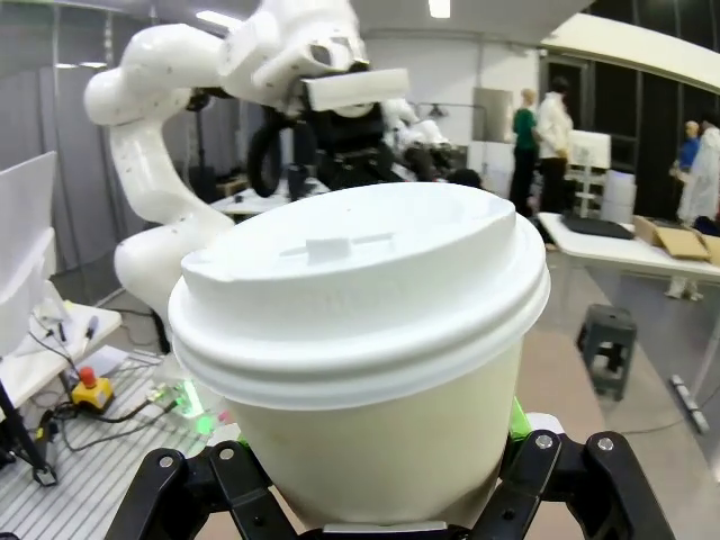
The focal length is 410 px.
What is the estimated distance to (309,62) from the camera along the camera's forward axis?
32.1 centimetres

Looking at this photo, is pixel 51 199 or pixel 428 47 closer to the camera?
pixel 51 199

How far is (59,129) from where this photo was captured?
2.542 meters

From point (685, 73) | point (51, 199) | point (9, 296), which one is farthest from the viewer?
point (685, 73)

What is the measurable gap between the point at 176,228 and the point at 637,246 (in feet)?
5.404

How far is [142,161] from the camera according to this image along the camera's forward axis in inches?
24.79

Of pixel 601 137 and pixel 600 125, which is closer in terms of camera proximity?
pixel 601 137

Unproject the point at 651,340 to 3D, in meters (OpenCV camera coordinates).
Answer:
(2.015, 0.426, 2.310)

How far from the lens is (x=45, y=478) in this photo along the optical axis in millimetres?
539

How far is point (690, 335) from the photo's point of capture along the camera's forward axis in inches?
91.41

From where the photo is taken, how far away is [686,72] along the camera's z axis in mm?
4406

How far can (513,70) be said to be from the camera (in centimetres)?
533.8

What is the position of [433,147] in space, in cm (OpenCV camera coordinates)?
(38.7, -69.4, 208.0)

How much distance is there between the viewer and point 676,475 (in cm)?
125.1

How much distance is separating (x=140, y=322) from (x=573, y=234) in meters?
2.759

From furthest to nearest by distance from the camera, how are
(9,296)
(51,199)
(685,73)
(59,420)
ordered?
(685,73) → (51,199) → (59,420) → (9,296)

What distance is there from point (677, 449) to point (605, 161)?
391.3cm

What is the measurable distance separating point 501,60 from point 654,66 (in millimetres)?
2592

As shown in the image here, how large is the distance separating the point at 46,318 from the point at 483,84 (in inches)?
242.56

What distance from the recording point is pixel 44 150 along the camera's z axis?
244.3cm

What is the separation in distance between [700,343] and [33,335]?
355.5 centimetres

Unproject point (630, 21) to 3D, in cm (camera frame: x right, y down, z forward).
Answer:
(411.3, -391.4, 434.3)
